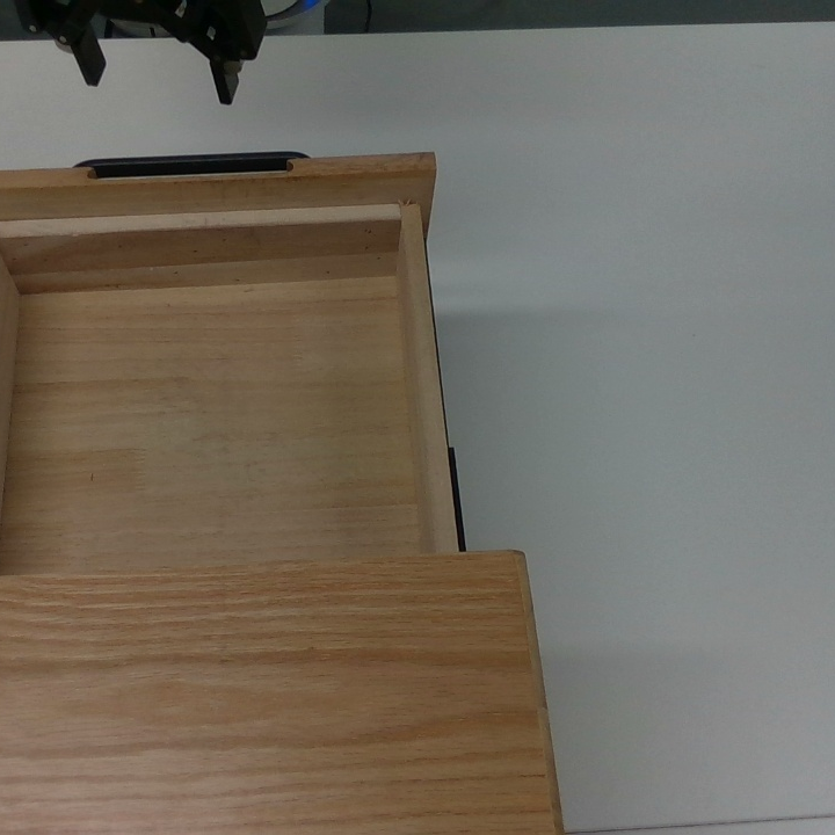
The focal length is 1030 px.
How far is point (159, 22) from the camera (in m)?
0.61
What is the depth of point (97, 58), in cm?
68.3
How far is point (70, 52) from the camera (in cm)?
66.6
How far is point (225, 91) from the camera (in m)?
0.66
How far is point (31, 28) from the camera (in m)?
0.64
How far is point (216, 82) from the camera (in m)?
0.65
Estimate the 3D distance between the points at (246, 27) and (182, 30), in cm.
3.8
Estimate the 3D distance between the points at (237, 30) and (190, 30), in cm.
2.8
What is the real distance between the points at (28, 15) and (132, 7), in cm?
8.2
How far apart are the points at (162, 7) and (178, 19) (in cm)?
1.1
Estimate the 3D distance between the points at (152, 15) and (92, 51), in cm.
8.6
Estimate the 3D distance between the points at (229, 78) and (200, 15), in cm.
4.7
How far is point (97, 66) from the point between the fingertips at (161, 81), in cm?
4.4
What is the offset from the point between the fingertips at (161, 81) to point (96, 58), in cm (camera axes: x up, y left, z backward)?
1.5, 4.3, 0.1
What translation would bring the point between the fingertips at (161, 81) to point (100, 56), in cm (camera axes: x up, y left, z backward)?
1.8, 4.1, -0.3
